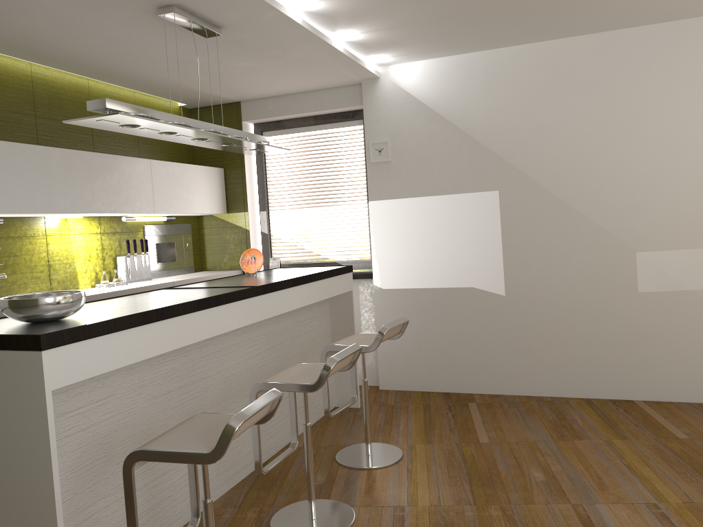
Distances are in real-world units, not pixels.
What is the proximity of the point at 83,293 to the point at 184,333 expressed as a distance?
483 mm

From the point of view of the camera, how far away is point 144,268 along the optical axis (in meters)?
4.99

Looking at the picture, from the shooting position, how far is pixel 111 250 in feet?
15.9

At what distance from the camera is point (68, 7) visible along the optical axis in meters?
3.18

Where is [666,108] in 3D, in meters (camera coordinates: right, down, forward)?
(2.26, -1.12, 4.37)

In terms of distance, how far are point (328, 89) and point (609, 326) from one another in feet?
10.0

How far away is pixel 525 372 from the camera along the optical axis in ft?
16.0

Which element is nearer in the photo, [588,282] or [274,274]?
[274,274]

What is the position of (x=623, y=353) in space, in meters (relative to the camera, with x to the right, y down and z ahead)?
(2.05, 0.68, 4.60)

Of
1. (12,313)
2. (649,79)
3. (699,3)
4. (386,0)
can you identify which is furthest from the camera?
(649,79)

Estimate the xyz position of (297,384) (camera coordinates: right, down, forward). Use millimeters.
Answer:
(-243, 547, 2750)

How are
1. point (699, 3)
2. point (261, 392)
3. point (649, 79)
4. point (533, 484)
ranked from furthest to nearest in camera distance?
point (649, 79)
point (699, 3)
point (533, 484)
point (261, 392)

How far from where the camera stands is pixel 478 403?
474 centimetres

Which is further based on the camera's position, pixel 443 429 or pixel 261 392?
pixel 443 429

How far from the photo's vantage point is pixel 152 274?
5278 millimetres

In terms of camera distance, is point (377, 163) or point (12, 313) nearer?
point (12, 313)

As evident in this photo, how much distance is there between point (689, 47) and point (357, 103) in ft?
8.36

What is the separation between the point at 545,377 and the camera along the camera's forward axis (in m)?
4.82

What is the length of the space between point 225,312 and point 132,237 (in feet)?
7.83

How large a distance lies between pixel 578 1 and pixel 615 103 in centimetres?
97

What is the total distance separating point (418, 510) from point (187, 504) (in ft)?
3.81

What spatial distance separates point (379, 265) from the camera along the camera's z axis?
5233mm

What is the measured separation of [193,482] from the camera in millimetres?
2413
